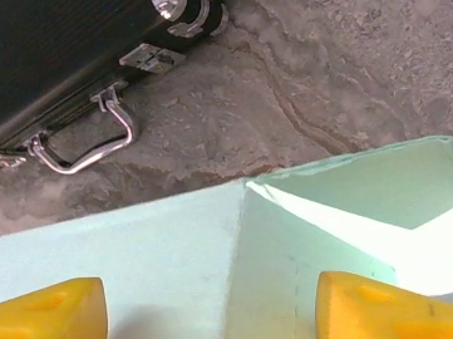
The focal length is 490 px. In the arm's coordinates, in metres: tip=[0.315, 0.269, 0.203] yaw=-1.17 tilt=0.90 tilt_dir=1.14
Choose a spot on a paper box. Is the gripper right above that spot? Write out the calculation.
Paper box: at (167, 251)
Spot straight below the gripper: (211, 299)
Gap right in the picture ≈ -0.013 m
Gap up in the picture ≈ 0.009 m
Picture right, in the arm's axes = (cos(yaw), sin(yaw)) = (cos(-1.17), sin(-1.17)) = (0.390, -0.921)
Picture up, in the arm's axes = (-sin(yaw), cos(yaw)) = (0.921, 0.390)
Move = gap right × picture right + gap up × picture up = -0.013 × (0.390, -0.921) + 0.009 × (0.921, 0.390) = (0.003, 0.015) m
New position = tip + move = (0.315, 0.269) + (0.003, 0.015) = (0.318, 0.284) m
Length of the move = √(0.003² + 0.015²) = 0.015 m
Lined up (within 0.02 m)? 0.015 < 0.02, so yes
